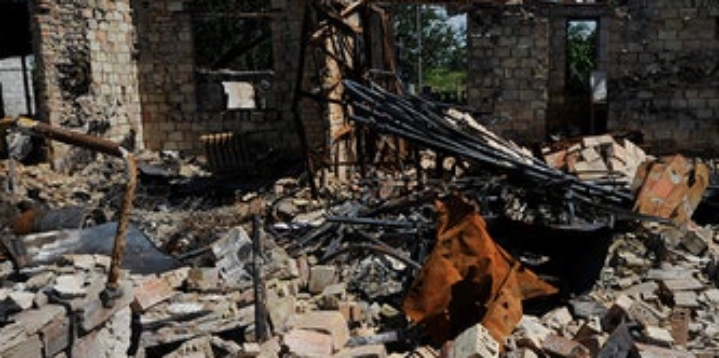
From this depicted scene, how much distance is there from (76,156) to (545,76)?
904 centimetres

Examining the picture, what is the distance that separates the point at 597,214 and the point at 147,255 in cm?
479

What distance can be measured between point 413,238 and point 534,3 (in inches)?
318

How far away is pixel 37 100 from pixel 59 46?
41.7 inches

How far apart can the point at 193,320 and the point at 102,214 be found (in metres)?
4.27

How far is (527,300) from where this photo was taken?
20.6ft

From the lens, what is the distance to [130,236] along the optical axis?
290 inches

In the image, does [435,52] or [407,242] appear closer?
[407,242]

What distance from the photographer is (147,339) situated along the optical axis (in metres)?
5.28

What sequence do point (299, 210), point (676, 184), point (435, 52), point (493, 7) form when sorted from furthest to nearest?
1. point (435, 52)
2. point (493, 7)
3. point (299, 210)
4. point (676, 184)

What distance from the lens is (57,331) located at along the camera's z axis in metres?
3.14

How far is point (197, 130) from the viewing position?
15.4 meters

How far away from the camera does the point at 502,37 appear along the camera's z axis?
13.9 m

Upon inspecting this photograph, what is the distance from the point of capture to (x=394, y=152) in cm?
1116

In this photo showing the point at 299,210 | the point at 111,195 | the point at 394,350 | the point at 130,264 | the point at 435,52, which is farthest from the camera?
the point at 435,52

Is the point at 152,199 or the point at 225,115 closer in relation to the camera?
the point at 152,199

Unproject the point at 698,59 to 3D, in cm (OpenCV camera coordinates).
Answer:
(665, -236, 1317)

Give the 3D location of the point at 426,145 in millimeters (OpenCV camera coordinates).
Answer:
(800, -385, 8148)

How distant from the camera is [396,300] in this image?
6498mm

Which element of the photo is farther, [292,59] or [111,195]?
[292,59]

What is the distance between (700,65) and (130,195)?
1277cm

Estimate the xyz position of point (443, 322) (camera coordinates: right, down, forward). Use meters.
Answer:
(0.70, 1.17, 5.60)

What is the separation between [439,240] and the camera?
19.6 feet
